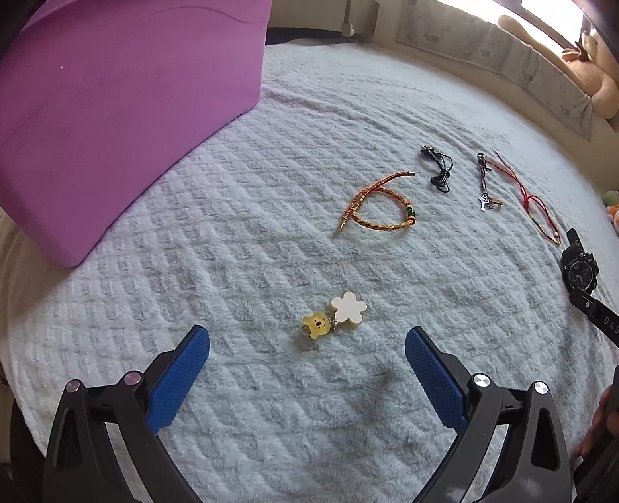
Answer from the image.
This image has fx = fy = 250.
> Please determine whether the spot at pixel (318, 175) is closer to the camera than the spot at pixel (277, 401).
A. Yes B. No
B
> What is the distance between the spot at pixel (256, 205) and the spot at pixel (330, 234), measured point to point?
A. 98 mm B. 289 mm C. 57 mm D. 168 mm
C
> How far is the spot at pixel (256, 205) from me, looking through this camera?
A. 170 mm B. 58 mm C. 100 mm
A
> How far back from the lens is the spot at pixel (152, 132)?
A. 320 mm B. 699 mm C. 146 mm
C
